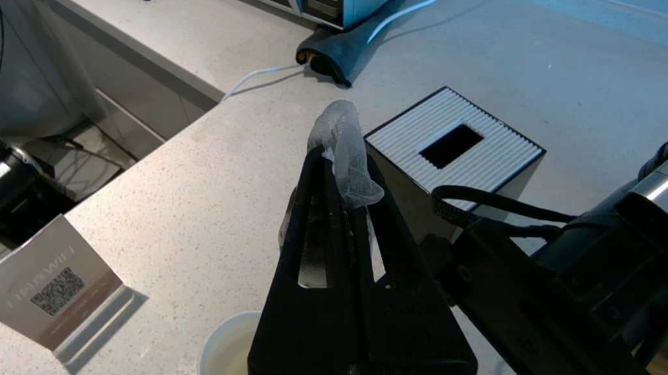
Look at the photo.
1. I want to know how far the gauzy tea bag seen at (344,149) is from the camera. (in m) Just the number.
0.118
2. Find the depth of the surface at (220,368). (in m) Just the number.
0.373
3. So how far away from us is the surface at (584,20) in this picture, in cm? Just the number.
83.7
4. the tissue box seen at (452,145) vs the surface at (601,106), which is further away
surface at (601,106)
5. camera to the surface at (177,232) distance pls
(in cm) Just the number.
54.7
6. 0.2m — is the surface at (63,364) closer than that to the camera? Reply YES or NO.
NO
